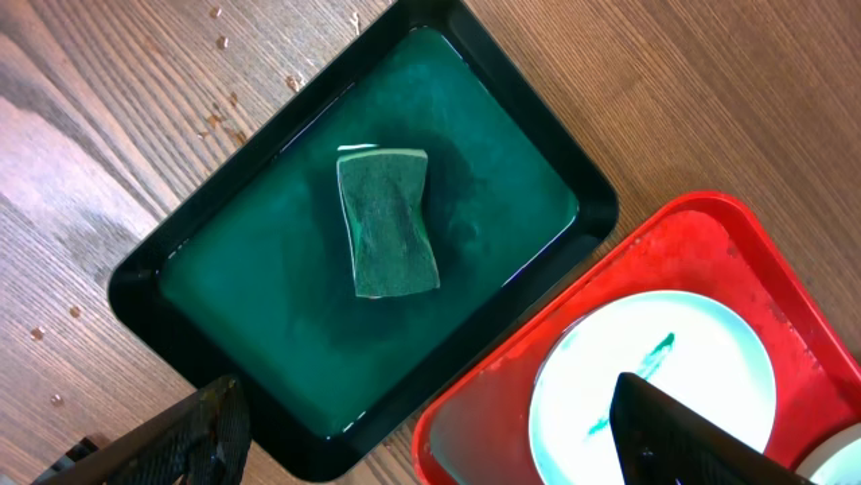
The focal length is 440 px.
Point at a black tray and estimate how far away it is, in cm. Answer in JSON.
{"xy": [318, 458], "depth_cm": 29.8}
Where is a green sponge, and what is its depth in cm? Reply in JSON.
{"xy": [381, 174], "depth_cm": 25.8}
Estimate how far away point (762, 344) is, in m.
0.315
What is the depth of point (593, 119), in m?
0.300
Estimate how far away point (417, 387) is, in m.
0.295
